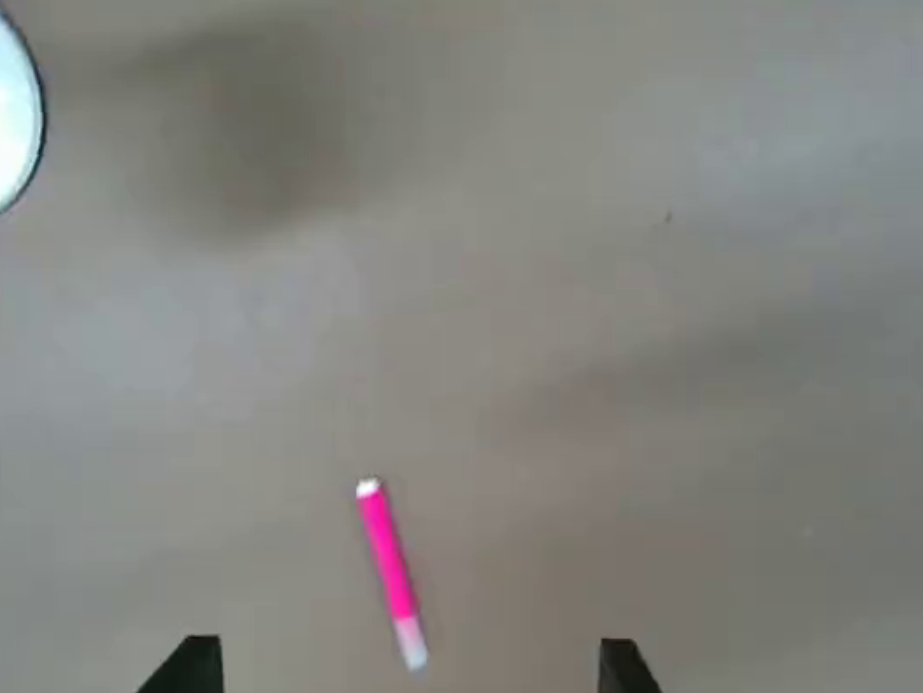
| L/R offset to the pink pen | left by 3.5 cm |
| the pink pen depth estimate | 44.8 cm |
